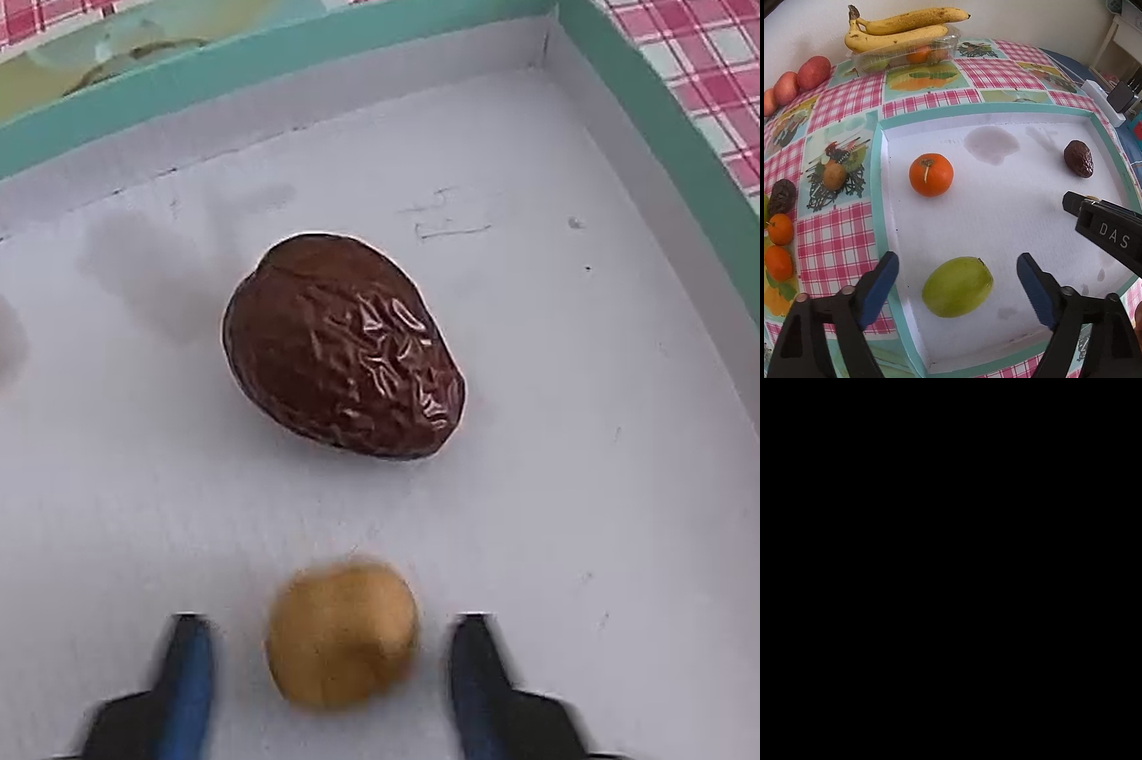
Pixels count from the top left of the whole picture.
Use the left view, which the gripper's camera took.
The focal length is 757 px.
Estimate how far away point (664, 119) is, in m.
0.138
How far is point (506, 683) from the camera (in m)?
0.099
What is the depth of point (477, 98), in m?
0.169
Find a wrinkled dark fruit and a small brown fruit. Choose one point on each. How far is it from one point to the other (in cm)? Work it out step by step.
Wrinkled dark fruit: at (345, 361), depth ≈ 12.4 cm
Small brown fruit: at (342, 634), depth ≈ 11.9 cm
Difference across the image ≈ 4.4 cm
Depth difference = 12.4 - 11.9 = 0.5 cm
Distance = sqrt(difference across the image^2 + depth difference^2) = sqrt(4.4^2 + 0.5^2) = 4.4 cm
